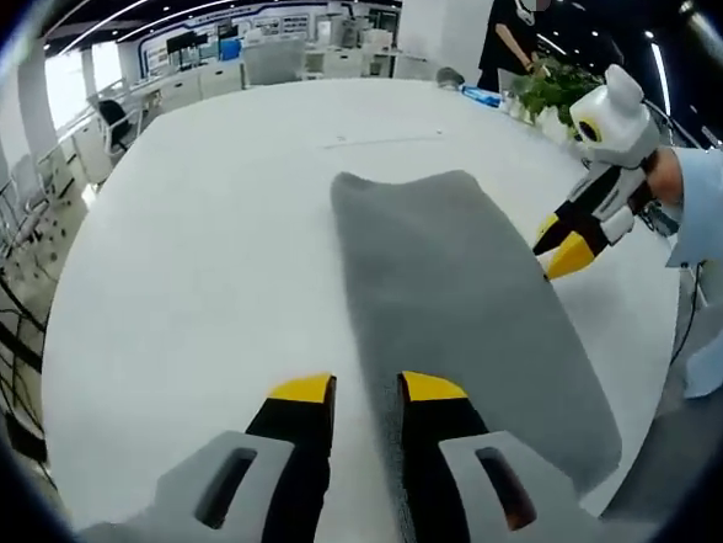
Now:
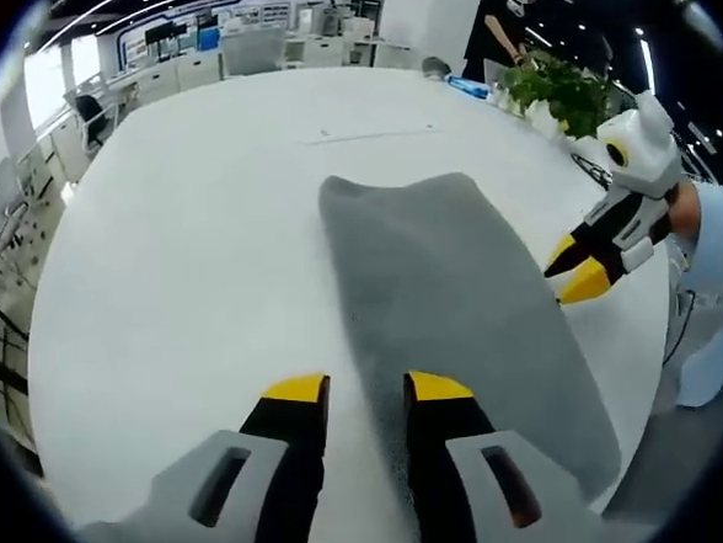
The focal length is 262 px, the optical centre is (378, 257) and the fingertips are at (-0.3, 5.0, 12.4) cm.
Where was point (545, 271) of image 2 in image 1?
[534, 250]
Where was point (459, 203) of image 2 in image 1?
[460, 197]
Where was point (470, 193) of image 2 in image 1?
[470, 188]
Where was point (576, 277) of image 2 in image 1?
[560, 252]
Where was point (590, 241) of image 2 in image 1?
[573, 217]
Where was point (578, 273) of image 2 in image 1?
[562, 248]
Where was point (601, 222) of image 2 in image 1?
[583, 198]
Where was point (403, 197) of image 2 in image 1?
[409, 192]
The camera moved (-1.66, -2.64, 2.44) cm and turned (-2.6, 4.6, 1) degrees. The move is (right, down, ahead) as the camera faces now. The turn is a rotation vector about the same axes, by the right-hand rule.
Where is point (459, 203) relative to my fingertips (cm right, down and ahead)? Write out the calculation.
Same point in image 1: (460, 197)
Lens distortion: small
With the camera's turn undone = (460, 197) rotated by (2.6, -4.6, -1) degrees = (437, 185)
Disparity in x = 437 - 459 = -22 px
Pixels from centre = 437 - 378 = 59 px
Depth = (focal length * move right - pixels from centre * move ahead) / disparity = (262 * (-1.66) - 59 * 2.44) / (-22) = (-434.92 - 143.96) / (-22) = -578.88 / (-22) = 26.3 cm
Right of the camera ~ 8.5 cm
Down from the camera ~ -5.7 cm
Offset = (right, down, depth) - fingertips = (8.5, -5.7, 26.3) - (-0.3, 5.0, 12.4) = (8.8, -10.7, 13.9) cm
Would the fingertips close on that exact spot? no
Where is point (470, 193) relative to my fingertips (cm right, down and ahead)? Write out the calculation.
Same point in image 1: (470, 188)
Lens distortion: small
With the camera's turn undone = (470, 188) rotated by (2.6, -4.6, -1) degrees = (447, 176)
Disparity in x = 447 - 470 = -23 px
Pixels from centre = 447 - 378 = 69 px
Depth = (focal length * move right - pixels from centre * move ahead) / disparity = (262 * (-1.66) - 69 * 2.44) / (-23) = (-434.92 - 168.36) / (-23) = -603.28 / (-23) = 26.2 cm
Right of the camera ~ 9.8 cm
Down from the camera ~ -6.8 cm
Offset = (right, down, depth) - fingertips = (9.8, -6.8, 26.2) - (-0.3, 5.0, 12.4) = (10.1, -11.8, 13.8) cm
Would the fingertips close on that exact spot? no
